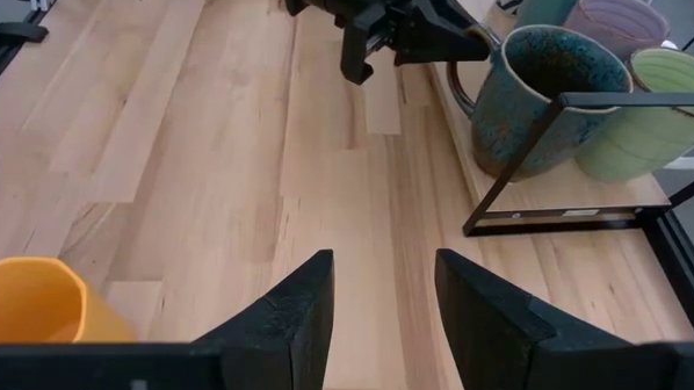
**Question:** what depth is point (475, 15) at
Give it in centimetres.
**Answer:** About 52.1 centimetres

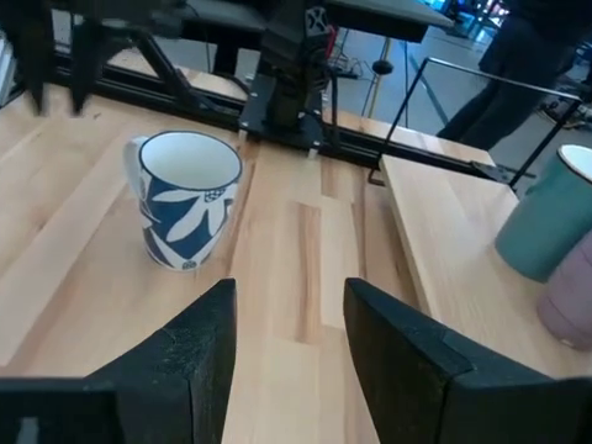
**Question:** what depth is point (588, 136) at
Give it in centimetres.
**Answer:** About 382.0 centimetres

